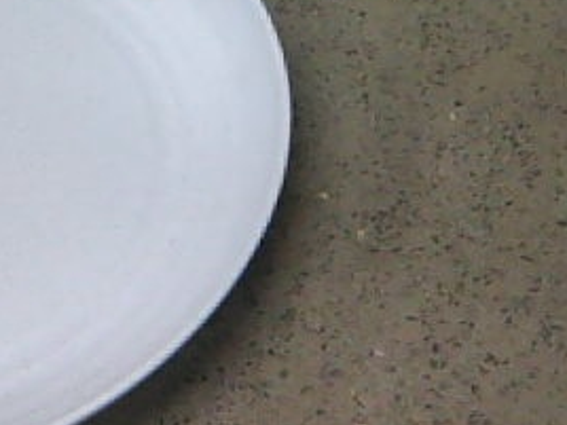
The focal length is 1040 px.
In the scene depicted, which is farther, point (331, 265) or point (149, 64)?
point (149, 64)

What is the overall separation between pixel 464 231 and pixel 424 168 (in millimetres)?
25

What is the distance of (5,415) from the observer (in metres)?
0.250

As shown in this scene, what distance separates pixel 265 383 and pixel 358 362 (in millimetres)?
26

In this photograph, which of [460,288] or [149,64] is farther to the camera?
[149,64]

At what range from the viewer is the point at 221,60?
317mm

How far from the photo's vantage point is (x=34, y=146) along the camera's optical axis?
31.0cm

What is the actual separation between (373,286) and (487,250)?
37 mm

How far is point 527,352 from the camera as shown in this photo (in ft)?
0.946

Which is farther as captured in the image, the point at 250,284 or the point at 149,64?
the point at 149,64

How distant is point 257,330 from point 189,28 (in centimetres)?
10.1

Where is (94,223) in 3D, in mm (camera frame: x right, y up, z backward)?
(-54, -3, -296)

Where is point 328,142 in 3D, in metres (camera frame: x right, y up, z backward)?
(0.014, 0.022, -0.325)

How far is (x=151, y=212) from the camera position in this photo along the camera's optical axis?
0.298 metres

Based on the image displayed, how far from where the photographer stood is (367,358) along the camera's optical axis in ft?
0.931

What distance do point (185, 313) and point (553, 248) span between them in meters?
0.116

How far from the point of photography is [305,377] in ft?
0.917

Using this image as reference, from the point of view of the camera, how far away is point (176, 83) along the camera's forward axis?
32.2cm

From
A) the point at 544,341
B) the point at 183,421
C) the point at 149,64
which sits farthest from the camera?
the point at 149,64

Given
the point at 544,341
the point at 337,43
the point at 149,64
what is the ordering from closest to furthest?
the point at 544,341 < the point at 149,64 < the point at 337,43

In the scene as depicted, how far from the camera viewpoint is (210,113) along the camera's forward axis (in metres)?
0.312

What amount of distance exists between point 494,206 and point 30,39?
155 mm

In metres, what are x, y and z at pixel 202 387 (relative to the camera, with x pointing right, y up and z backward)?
(-0.022, -0.047, -0.276)
